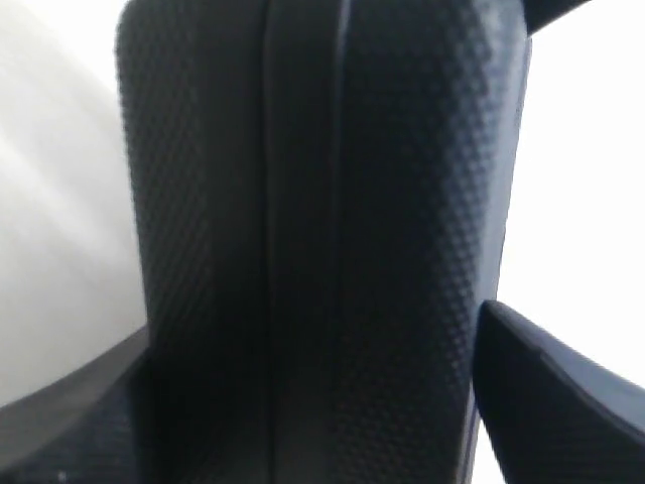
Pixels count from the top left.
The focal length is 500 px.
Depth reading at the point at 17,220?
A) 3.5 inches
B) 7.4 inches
B
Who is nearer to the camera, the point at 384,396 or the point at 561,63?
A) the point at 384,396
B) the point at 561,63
A
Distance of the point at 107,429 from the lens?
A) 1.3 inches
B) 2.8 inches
B
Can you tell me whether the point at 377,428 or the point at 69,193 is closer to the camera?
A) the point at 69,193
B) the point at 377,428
B
